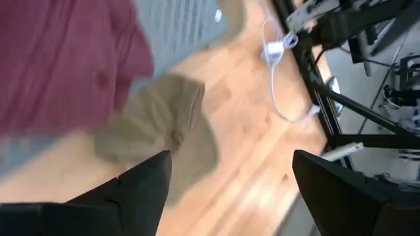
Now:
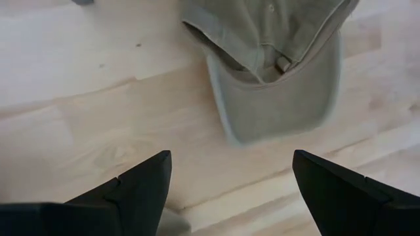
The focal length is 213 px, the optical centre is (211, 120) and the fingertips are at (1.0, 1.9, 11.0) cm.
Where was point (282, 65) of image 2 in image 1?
[177, 139]
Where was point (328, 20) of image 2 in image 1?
[193, 104]
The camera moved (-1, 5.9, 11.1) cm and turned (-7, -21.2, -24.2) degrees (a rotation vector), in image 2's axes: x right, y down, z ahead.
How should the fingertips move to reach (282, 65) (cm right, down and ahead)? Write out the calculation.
Match in image 1: (177, 139)
Lens distortion: small
With the camera's turn undone = (177, 139) rotated by (7, 21.2, 24.2) degrees = (255, 114)
Parallax in y = 114 - 65 = 49 px
Pixels from centre = 114 - 120 = -6 px
Depth = (focal length × move down - pixels from centre × move ahead) / parallax = (213 × 5.9 - (-6) × 11.1) / 49 = (1256.7 - (-66.6)) / 49 = 1323.3 / 49 = 27.0 cm
Right of the camera = (x - centre x) × depth / focal length = (282 - 211) × 27.0 / 213 = 9.0 cm
Down from the camera = (y - centre y) × depth / focal length = (65 - 120) × 27.0 / 213 = -7.0 cm
Offset = (right, down, depth) - fingertips = (9.0, -7.0, 27.0) - (1.0, 1.9, 11.0) = (8.0, -8.9, 16.0) cm
Between the fingers? no
